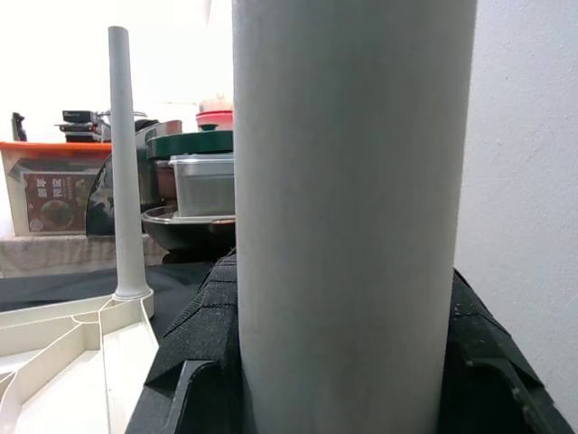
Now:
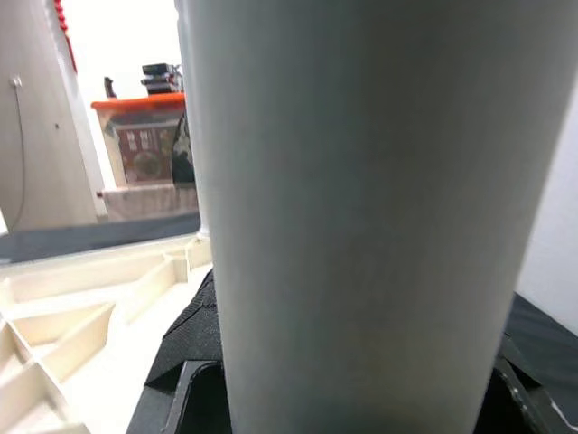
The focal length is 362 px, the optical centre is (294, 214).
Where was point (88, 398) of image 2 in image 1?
out of view
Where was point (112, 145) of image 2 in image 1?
[17, 189]
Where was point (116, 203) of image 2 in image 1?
[13, 255]
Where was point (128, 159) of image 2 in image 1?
[35, 206]
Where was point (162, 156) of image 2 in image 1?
[75, 206]
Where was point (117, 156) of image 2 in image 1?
[22, 202]
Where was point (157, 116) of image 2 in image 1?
[75, 164]
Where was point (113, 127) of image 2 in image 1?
[20, 171]
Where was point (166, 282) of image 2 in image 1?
[73, 350]
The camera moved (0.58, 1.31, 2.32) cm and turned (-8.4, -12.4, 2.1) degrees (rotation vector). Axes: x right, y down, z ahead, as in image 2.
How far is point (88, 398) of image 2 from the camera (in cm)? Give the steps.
Same point in image 1: out of view, so can't triangulate
Depth ≈ 27.8 cm
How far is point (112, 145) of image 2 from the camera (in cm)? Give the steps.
Same point in image 1: (17, 189)
Lens distortion: too large to triangulate
Depth ≈ 104.3 cm
